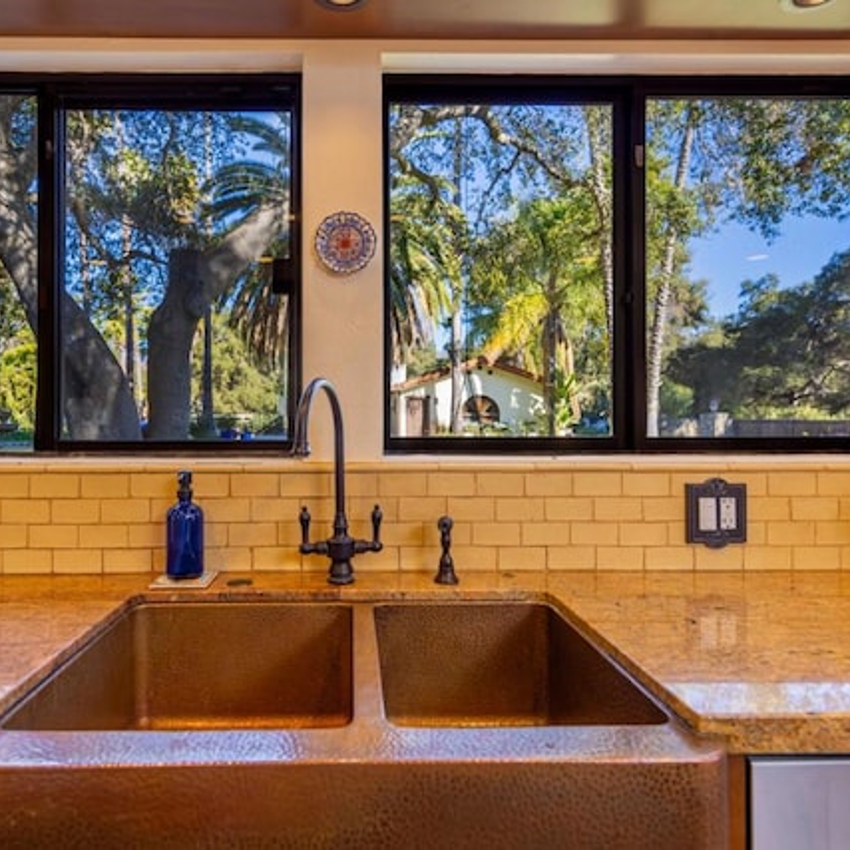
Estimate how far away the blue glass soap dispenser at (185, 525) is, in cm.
141.1
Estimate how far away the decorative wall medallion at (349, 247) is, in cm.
153.2
